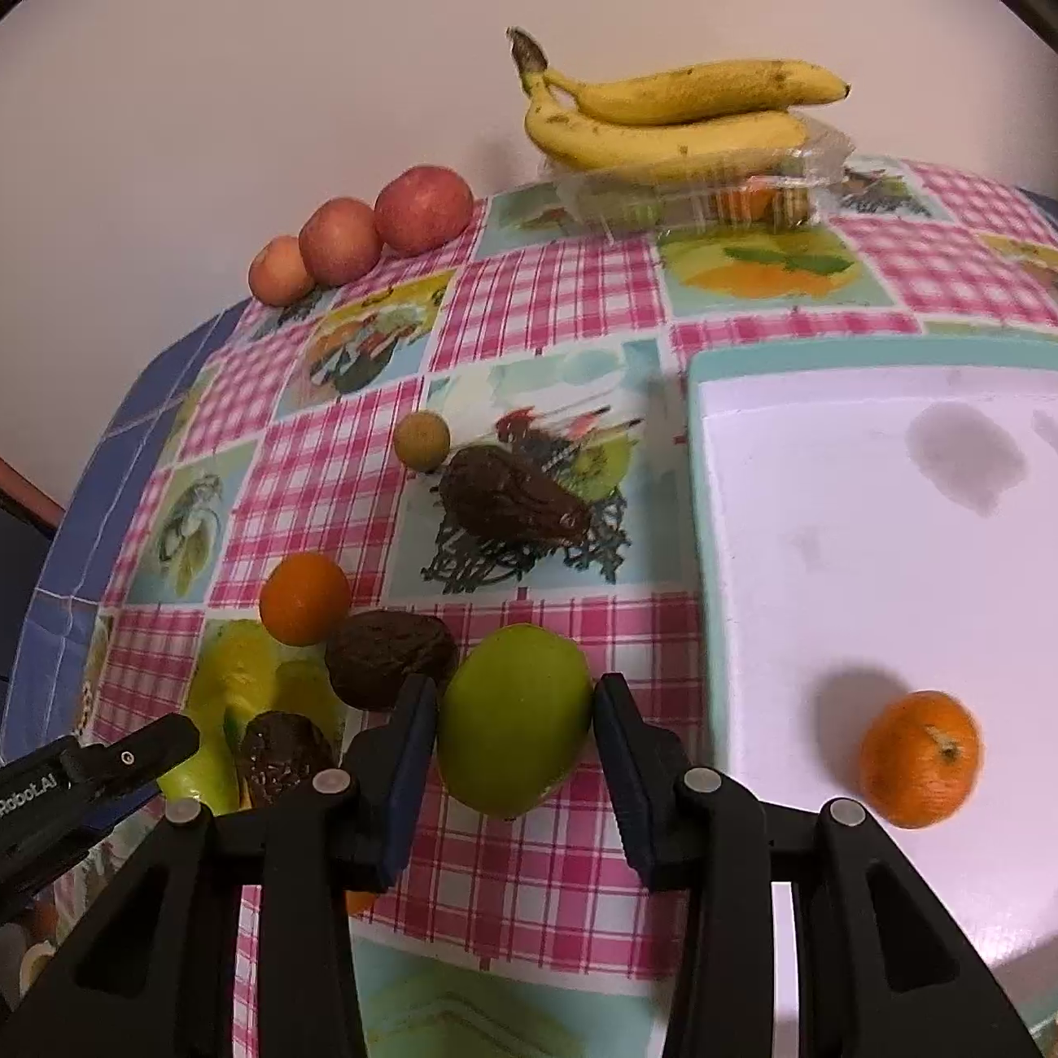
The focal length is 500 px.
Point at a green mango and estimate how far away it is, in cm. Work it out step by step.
Location: (513, 710)
Edge pixels: (445, 693), (581, 748)
Size in the image = √((581 - 445)² + (748 - 693)²) = 147 px
Real size ≈ 3.5 cm
Depth = focal length × real size / size in the image = 500 × 3.5 / 147 = 11.9 cm
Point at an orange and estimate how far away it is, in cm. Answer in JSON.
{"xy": [306, 592], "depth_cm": 17.5}
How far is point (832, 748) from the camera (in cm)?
11.2
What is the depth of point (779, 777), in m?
0.114
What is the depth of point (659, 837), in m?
0.066
